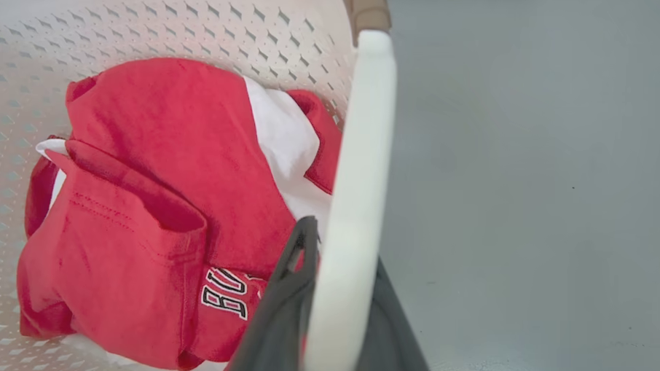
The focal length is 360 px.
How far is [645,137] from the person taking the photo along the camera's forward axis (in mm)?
239

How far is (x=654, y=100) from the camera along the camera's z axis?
0.24 metres

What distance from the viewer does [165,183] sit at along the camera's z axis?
0.20m

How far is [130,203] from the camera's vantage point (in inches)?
7.12

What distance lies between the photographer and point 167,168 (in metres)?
0.19
